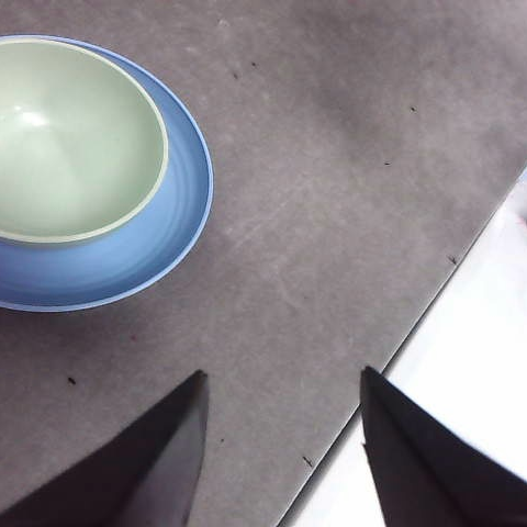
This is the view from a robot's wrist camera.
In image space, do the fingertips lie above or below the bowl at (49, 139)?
below
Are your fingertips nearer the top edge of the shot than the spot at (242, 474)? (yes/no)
yes
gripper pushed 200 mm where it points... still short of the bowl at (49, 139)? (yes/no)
yes
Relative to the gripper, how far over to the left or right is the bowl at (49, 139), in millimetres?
left 161 mm
